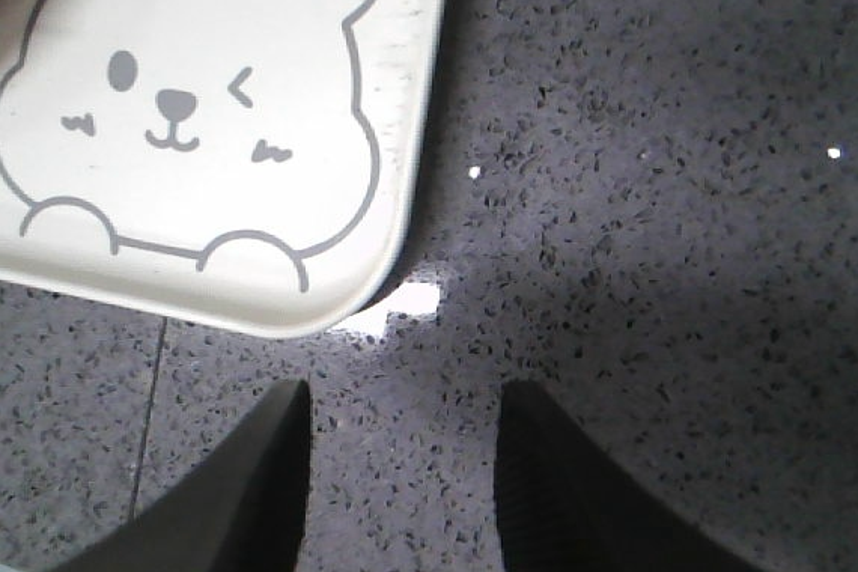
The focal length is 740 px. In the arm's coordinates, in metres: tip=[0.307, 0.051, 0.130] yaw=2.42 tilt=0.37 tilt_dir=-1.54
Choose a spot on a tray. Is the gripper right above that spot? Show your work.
Tray: pixel (175, 116)
Going straight down, the gripper lands at: (470, 347)
Offset right in the picture ≈ -0.081 m
Offset up in the picture ≈ 0.055 m
Picture right, in the arm's axes = (cos(yaw), sin(yaw)) = (cos(2.42), sin(2.42)) = (-0.751, 0.661)
Picture up, in the arm's axes = (-sin(yaw), cos(yaw)) = (-0.661, -0.751)
Move = offset right × picture right + offset up × picture up = -0.081 × (-0.751, 0.661) + 0.055 × (-0.661, -0.751) = (0.024, -0.095) m
Goal = tip + move = (0.307, 0.051) + (0.024, -0.095) = (0.331, -0.044) m
Distance to move = √(0.024² + (-0.095)²) = 0.098 m
Lined up (within 0.02 m)? 0.098 ≥ 0.02, so no
